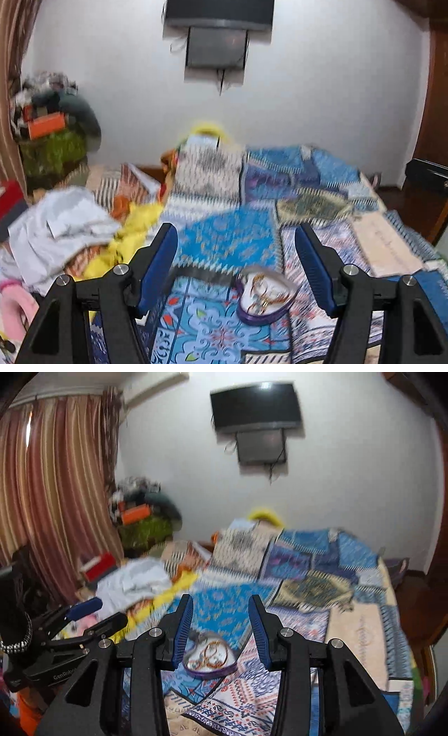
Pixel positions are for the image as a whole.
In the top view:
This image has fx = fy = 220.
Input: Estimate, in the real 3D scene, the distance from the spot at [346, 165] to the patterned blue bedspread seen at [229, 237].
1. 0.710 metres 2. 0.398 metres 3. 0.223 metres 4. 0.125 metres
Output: 1
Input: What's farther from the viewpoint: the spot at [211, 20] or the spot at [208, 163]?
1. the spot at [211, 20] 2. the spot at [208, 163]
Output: 1
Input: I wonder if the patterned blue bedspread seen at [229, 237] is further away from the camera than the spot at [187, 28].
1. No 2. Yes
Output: 1
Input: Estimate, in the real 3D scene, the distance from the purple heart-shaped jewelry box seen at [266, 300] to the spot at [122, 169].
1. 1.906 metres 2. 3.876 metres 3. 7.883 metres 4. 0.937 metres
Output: 4
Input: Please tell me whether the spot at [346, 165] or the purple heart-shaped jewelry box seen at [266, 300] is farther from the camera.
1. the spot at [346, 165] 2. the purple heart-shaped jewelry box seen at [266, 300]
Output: 1
